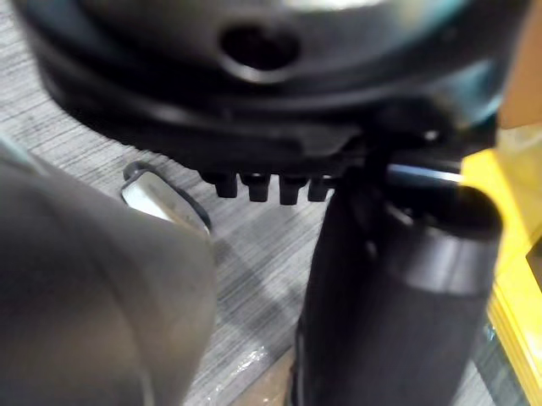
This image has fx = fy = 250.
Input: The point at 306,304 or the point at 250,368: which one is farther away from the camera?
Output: the point at 250,368
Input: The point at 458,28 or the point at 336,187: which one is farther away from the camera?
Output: the point at 336,187
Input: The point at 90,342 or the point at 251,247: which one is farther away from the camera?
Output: the point at 251,247
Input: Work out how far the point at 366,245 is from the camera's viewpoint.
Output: roughly 5.1 cm
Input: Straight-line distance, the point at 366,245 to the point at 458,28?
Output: roughly 3.7 cm
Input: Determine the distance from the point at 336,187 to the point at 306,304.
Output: roughly 3.5 cm
